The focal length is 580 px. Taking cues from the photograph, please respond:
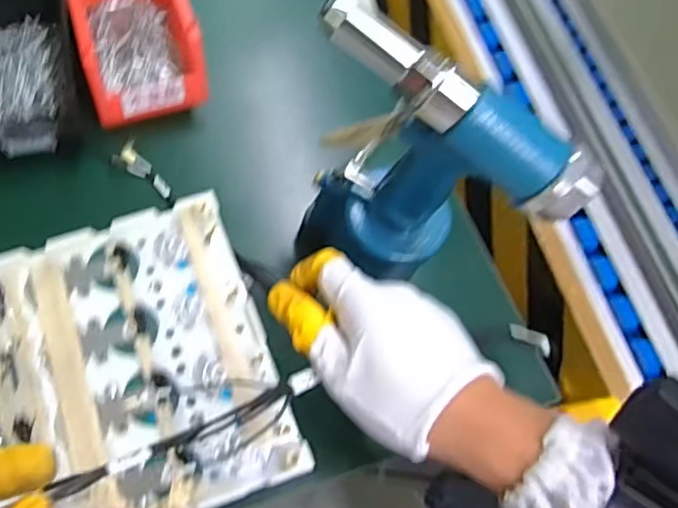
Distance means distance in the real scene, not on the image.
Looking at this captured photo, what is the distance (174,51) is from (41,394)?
1.238 ft

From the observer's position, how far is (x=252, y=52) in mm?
770

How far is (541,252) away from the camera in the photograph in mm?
573

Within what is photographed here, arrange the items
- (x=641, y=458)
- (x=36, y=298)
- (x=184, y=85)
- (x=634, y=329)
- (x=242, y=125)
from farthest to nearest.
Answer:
(x=242, y=125) > (x=634, y=329) > (x=184, y=85) > (x=36, y=298) > (x=641, y=458)

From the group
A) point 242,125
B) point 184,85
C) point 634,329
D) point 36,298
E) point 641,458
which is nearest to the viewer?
point 641,458

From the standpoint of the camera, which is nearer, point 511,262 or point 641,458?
point 641,458

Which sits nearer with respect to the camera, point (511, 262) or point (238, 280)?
point (238, 280)

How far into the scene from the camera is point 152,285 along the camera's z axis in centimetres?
35.9

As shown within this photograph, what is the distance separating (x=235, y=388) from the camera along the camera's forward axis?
0.346m

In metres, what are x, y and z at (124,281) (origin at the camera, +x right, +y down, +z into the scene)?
(-0.135, 0.018, 0.350)

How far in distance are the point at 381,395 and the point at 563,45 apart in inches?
45.26

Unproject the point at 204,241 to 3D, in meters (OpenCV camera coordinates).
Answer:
(-0.088, -0.008, 0.369)

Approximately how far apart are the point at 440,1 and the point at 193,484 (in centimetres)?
55.0

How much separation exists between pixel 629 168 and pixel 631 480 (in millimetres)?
997

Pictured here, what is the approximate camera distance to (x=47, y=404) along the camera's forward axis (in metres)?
0.318

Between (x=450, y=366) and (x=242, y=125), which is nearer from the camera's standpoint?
(x=450, y=366)

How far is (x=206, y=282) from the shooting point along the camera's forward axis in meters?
0.363

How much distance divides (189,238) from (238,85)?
0.478 meters

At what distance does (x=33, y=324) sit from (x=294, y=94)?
54.4 cm

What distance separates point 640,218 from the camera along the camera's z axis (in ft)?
3.858

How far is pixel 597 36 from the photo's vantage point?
4.297 feet

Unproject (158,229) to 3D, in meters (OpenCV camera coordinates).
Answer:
(-0.120, -0.016, 0.370)

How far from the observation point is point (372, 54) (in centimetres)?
31.6
